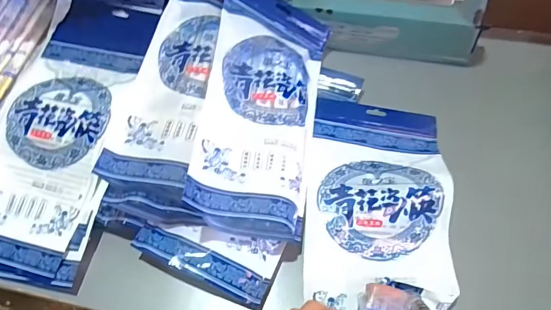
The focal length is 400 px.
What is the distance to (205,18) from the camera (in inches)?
20.24

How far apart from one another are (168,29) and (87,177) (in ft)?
0.659

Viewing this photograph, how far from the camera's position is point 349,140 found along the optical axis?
485 millimetres

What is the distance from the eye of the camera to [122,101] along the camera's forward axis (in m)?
0.458

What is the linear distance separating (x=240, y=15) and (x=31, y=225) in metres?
0.344

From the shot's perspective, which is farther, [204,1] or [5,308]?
[5,308]

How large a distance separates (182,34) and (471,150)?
0.402m

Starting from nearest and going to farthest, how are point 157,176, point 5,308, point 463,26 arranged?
point 157,176 → point 463,26 → point 5,308

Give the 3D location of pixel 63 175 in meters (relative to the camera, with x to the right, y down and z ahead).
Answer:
(-0.242, 0.023, 0.443)

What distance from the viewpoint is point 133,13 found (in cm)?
54.0

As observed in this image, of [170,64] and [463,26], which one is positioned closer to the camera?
[170,64]

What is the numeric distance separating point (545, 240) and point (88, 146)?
0.534 metres

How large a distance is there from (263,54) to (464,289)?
1.304 ft

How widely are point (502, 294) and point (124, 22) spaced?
594 millimetres

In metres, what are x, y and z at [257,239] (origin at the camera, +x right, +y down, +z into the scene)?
(-0.019, 0.085, 0.397)

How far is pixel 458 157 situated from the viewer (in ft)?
1.834

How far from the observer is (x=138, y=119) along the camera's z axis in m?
0.427

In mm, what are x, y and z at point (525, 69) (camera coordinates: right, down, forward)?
(322, -108, 548)

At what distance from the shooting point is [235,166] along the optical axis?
0.402 m

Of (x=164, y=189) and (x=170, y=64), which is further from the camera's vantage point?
(x=170, y=64)

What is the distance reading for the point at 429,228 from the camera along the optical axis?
0.418 m

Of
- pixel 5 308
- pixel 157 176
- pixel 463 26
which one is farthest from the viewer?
pixel 5 308

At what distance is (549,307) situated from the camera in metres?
0.451
